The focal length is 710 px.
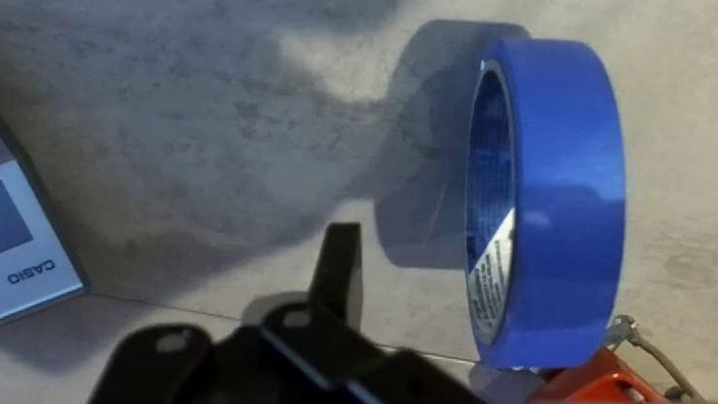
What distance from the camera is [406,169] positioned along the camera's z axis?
254 mm

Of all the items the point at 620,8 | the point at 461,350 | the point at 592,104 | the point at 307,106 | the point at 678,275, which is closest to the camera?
the point at 592,104

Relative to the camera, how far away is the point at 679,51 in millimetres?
227

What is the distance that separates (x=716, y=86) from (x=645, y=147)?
31mm

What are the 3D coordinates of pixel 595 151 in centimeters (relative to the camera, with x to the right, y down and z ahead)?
(5.3, -1.1, 15.4)

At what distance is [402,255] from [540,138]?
0.125m

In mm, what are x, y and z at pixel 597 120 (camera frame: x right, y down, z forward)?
(53, -18, 154)

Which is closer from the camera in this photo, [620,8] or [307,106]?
[620,8]

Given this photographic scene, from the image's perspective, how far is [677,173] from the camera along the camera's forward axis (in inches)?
9.85

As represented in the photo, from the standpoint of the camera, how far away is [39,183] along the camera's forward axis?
0.817ft

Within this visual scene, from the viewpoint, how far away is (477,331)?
0.213 m

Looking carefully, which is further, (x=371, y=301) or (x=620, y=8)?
(x=371, y=301)

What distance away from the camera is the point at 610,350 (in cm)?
26.4

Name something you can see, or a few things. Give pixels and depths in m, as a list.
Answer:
- blue tape [574,205]: 0.155 m

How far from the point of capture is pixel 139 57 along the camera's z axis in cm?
23.7

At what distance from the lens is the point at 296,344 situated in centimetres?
11.1

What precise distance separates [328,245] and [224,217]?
0.423 ft

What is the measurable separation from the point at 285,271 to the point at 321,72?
82 mm
